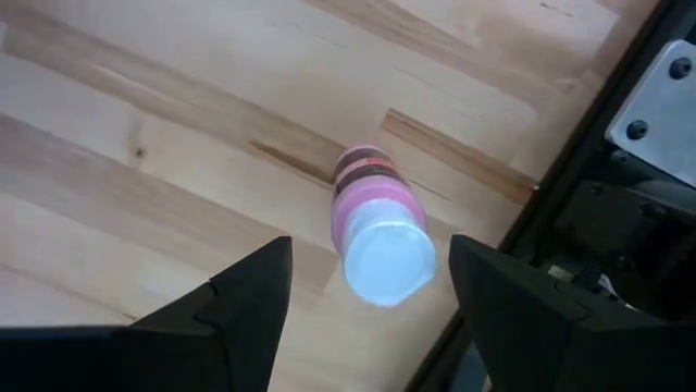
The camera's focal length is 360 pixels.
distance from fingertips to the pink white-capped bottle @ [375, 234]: 0.6 in
